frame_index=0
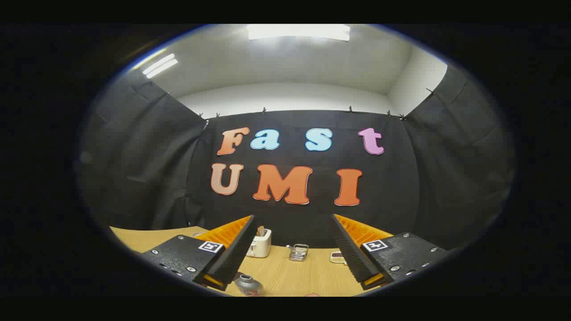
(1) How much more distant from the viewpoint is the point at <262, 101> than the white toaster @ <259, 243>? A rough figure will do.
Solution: approx. 907 mm
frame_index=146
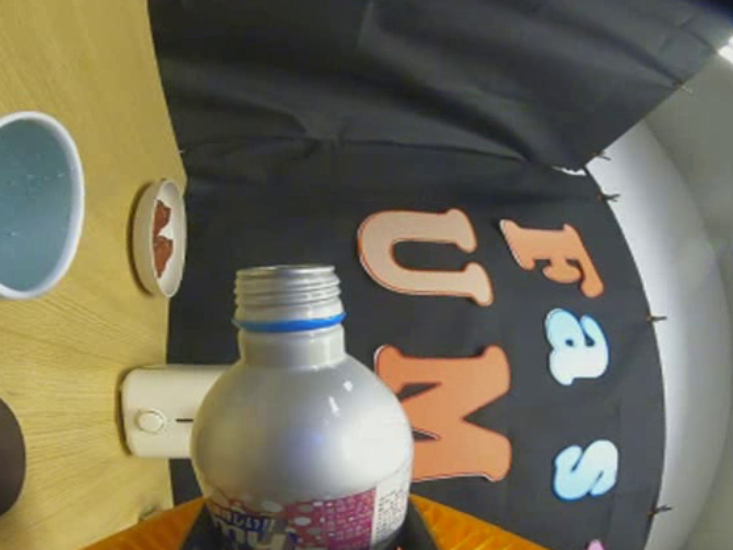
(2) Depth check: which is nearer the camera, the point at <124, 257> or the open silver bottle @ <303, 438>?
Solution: the open silver bottle @ <303, 438>
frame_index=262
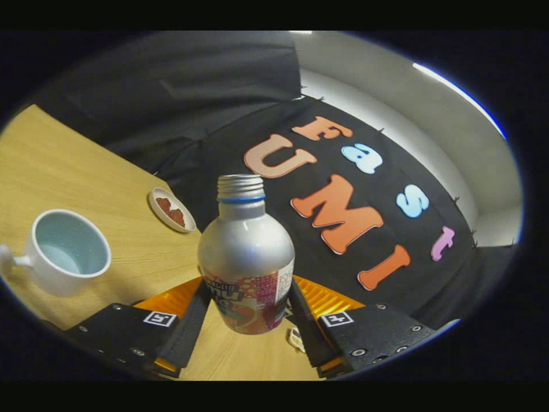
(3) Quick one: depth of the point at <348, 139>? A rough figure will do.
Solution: approx. 900 mm
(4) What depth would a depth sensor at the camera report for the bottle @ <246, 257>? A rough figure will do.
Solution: approx. 99 mm
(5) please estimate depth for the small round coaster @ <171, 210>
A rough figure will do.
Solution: approx. 550 mm
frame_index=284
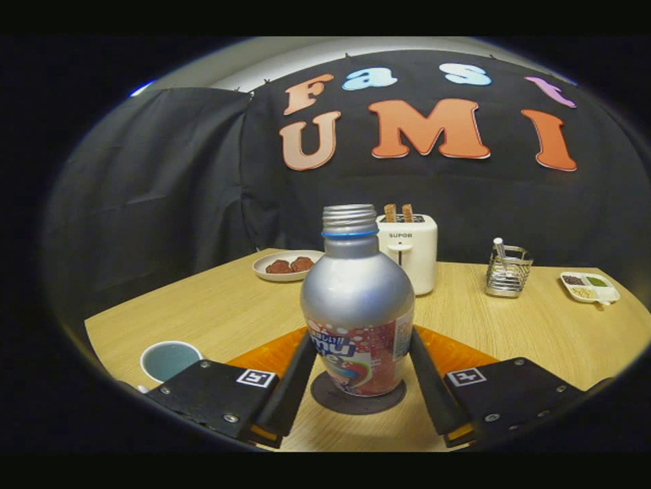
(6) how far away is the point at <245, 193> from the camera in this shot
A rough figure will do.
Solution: approx. 937 mm
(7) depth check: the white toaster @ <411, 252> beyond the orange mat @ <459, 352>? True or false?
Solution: true
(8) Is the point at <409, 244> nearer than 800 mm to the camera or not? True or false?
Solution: true
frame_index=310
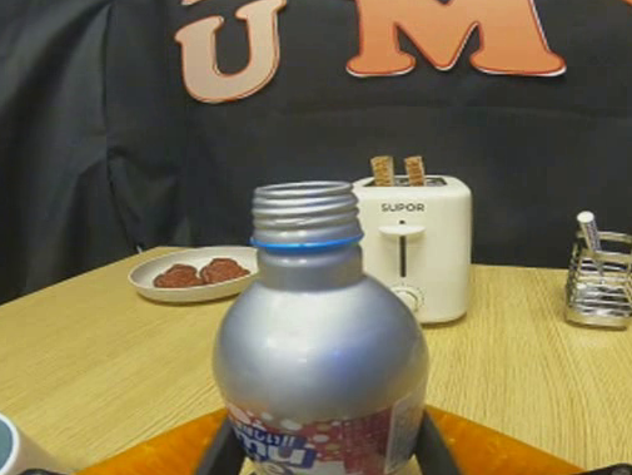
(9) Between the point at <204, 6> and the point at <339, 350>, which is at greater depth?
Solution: the point at <204, 6>
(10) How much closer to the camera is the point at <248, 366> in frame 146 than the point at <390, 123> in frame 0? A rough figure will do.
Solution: 854 mm
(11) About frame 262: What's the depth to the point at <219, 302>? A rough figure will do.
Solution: approx. 112 mm
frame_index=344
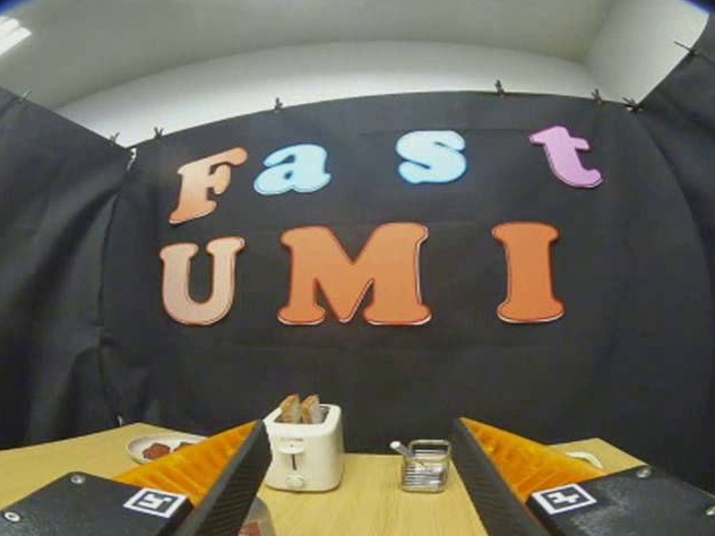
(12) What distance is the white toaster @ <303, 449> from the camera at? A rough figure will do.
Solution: approx. 512 mm
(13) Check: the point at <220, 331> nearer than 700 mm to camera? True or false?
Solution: false
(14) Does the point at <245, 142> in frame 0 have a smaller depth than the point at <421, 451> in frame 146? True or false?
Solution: false
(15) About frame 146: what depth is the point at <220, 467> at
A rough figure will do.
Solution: approx. 95 mm
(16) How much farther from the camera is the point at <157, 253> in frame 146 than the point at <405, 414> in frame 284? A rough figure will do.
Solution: 433 mm
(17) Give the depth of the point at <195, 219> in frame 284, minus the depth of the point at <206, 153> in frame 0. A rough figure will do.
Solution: -281 mm
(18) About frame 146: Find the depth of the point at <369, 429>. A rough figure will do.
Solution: approx. 103 mm
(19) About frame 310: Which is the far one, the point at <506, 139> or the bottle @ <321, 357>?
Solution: the point at <506, 139>
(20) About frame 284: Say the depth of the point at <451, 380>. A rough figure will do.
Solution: approx. 64 mm
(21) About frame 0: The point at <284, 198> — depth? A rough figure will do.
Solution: approx. 919 mm
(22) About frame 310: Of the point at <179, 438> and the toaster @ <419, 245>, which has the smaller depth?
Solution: the point at <179, 438>
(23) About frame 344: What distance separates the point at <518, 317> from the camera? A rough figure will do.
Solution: approx. 811 mm
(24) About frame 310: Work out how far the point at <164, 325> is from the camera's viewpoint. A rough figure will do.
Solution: approx. 446 mm
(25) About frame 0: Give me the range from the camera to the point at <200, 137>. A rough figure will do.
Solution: approx. 1139 mm
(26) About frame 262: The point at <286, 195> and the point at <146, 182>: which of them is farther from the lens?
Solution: the point at <286, 195>
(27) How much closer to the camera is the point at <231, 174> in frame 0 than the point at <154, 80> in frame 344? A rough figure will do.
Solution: 607 mm
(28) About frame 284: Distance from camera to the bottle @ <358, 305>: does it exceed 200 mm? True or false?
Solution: false
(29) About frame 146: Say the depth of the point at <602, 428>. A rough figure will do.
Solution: approx. 858 mm
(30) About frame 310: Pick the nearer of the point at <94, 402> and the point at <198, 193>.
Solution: the point at <94, 402>
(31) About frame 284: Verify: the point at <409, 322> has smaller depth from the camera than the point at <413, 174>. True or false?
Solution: true
